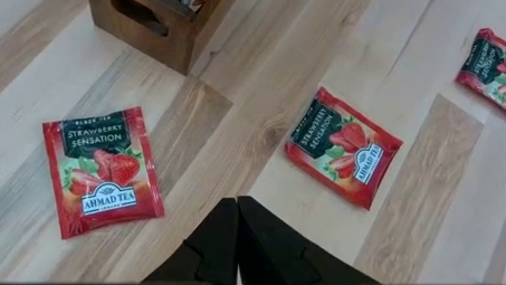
Please check if the red tea sachet at <105, 182>'s width goes beyond 10 centimetres. Answer: No.
